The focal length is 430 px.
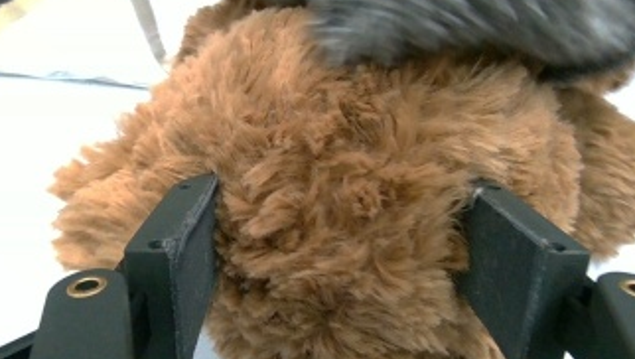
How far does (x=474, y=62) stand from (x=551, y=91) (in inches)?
0.81

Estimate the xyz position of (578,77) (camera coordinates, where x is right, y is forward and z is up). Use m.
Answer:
(0.056, 0.094, 0.022)

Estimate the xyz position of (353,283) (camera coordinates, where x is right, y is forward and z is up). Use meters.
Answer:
(0.007, 0.087, -0.021)

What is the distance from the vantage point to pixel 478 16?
0.10 meters

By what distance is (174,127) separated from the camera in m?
0.10

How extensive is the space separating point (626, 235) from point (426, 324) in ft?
0.23

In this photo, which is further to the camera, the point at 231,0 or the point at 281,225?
the point at 231,0

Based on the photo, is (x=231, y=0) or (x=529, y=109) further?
(x=231, y=0)

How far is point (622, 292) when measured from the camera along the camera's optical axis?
6.4 cm

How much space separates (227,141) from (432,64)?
0.05m

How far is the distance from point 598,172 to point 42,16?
1.440 ft

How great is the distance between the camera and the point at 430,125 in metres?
0.09

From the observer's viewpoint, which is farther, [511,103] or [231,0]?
[231,0]

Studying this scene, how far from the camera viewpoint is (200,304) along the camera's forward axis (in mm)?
80

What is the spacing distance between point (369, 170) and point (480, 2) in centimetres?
4.7

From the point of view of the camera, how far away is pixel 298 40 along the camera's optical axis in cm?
10.8

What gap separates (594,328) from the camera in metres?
0.07

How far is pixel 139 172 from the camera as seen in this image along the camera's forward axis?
0.10 metres

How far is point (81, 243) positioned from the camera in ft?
0.31

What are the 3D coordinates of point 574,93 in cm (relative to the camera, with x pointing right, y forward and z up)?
(6.5, 11.1, 2.2)
